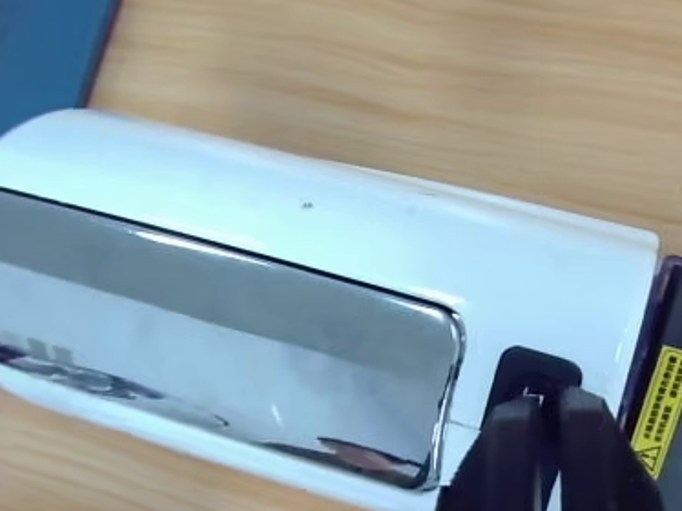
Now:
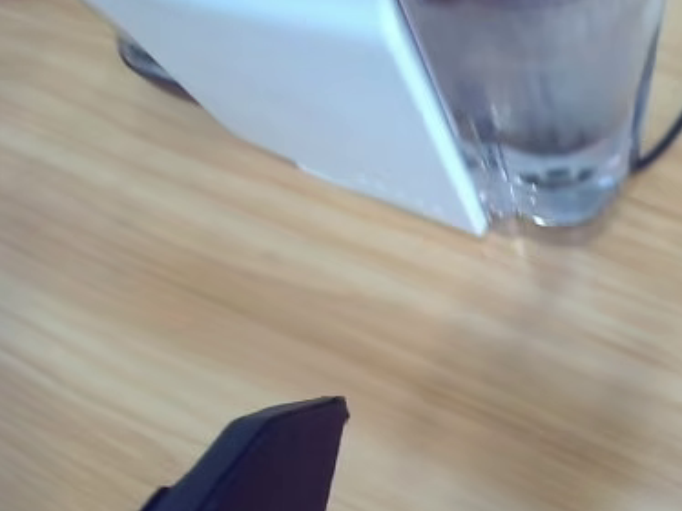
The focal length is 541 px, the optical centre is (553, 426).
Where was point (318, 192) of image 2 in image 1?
hidden
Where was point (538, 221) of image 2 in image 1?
hidden
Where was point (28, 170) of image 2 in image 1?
hidden
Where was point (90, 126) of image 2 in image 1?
hidden
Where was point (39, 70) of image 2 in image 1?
hidden
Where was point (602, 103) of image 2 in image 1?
out of view
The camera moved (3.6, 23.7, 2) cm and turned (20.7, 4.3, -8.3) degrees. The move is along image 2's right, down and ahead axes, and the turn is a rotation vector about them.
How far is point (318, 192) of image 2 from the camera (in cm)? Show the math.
In image 1: hidden, so can't triangulate
Depth ≈ 32.6 cm
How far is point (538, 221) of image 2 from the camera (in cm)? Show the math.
In image 1: hidden, so can't triangulate
Depth ≈ 28.8 cm
